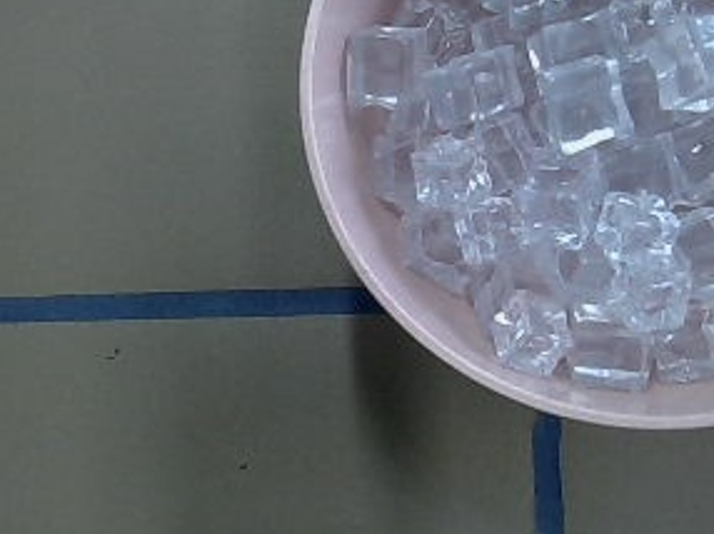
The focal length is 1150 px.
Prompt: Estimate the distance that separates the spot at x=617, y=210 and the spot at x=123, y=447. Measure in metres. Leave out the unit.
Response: 0.201

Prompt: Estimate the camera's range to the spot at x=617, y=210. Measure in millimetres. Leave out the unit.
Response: 354

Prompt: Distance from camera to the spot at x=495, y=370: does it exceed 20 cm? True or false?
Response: True.

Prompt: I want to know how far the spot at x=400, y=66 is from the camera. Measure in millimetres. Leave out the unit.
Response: 373

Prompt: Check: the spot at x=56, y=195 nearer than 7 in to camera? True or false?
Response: False.

